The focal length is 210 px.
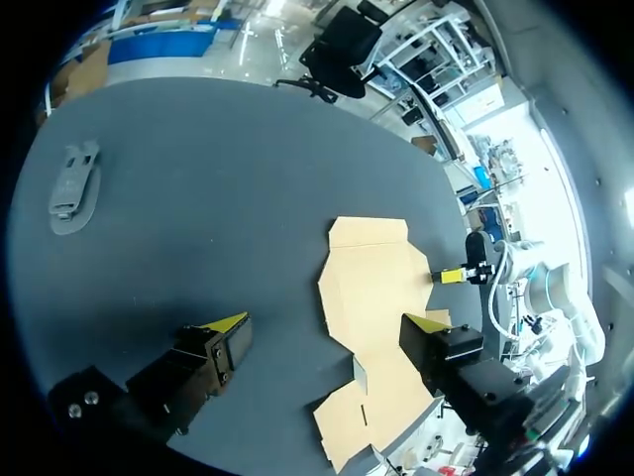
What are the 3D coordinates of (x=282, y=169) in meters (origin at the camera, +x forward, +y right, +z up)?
(0.256, -0.057, 0.100)

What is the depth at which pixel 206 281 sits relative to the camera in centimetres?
17.2

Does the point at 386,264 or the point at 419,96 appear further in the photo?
the point at 419,96

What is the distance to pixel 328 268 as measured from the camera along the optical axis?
0.252m

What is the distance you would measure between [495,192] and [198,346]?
180.73 inches

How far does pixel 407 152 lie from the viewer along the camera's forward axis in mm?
513

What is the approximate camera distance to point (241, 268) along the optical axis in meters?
0.196

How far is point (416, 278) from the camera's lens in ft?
1.187

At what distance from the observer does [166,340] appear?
0.133 metres

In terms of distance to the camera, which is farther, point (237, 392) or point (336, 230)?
point (336, 230)

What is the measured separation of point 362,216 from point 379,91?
3057 millimetres

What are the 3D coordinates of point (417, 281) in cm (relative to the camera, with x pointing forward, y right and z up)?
(36.0, 17.0, -6.7)

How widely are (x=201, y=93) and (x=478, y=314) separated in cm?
96.2

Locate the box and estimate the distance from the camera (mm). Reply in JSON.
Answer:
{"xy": [371, 288], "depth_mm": 288}

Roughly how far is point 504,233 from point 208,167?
14.237 feet

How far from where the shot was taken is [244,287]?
193 millimetres

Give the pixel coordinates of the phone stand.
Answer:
(74, 179)

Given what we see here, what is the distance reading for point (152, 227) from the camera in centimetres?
14.9

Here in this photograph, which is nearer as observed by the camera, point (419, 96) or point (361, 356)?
point (361, 356)
